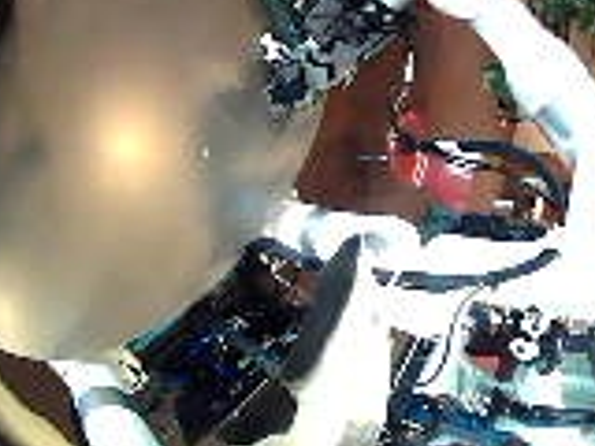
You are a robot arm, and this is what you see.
Give me the depth of the spot at <303, 128>.
1) 194.1 cm
2) 53.3 cm
3) 101.7 cm
4) 370.5 cm
2) 53.3 cm

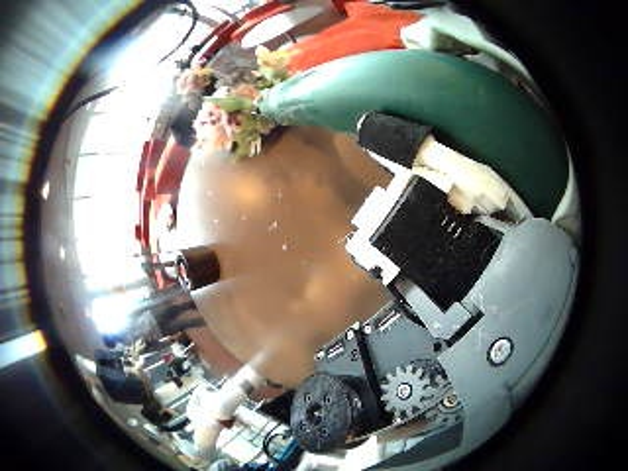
Give me the depth of the spot at <375, 287>.
1) 72.1 cm
2) 39.3 cm
3) 21.5 cm
3) 21.5 cm

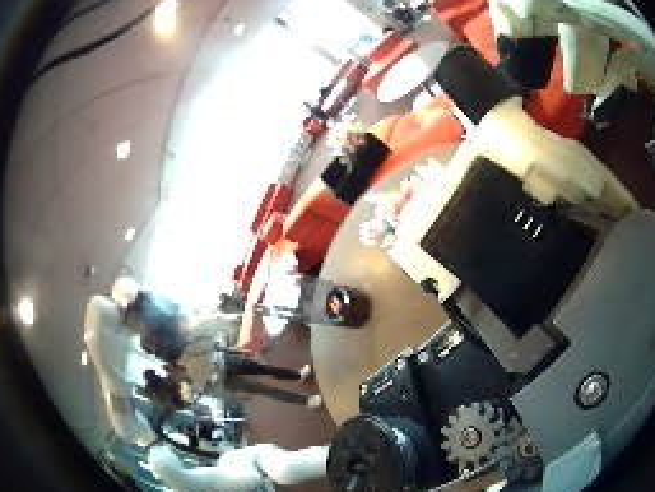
Give me the depth of the spot at <279, 179>.
1) 514.2 cm
2) 254.2 cm
3) 125.7 cm
1) 514.2 cm

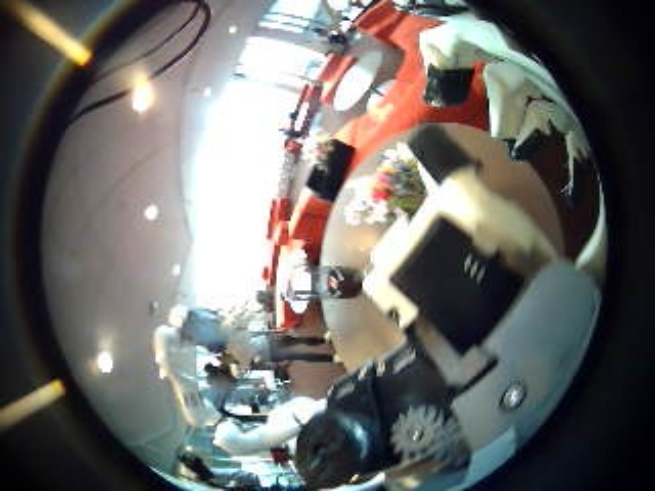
Give me the depth of the spot at <201, 252>.
1) 398.6 cm
2) 860.7 cm
1) 398.6 cm

